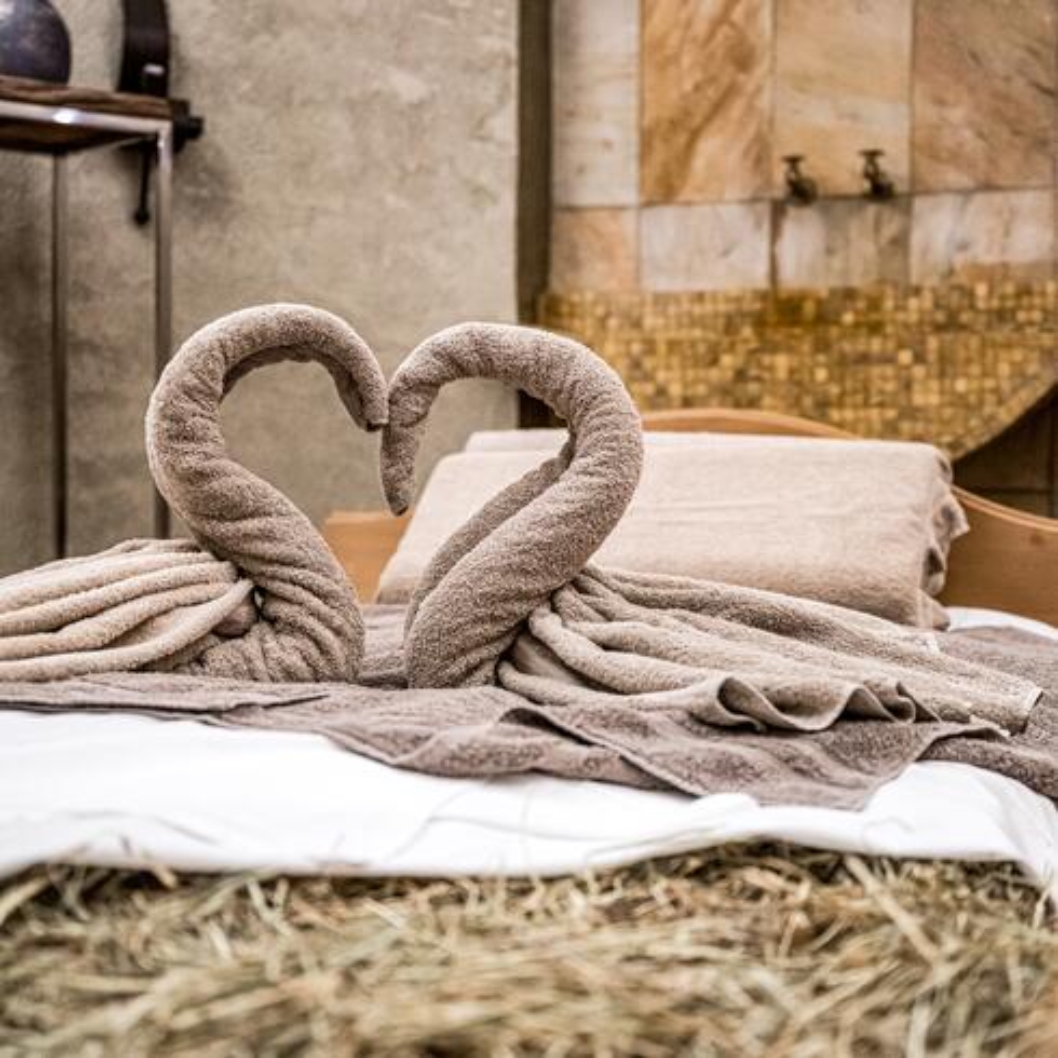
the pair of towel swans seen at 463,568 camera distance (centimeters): 256
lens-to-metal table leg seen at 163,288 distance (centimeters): 400
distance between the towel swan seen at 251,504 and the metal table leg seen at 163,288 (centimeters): 146
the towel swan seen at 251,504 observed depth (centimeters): 260
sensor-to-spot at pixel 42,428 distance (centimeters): 421
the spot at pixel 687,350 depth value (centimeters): 452
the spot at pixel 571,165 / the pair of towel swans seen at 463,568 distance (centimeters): 223
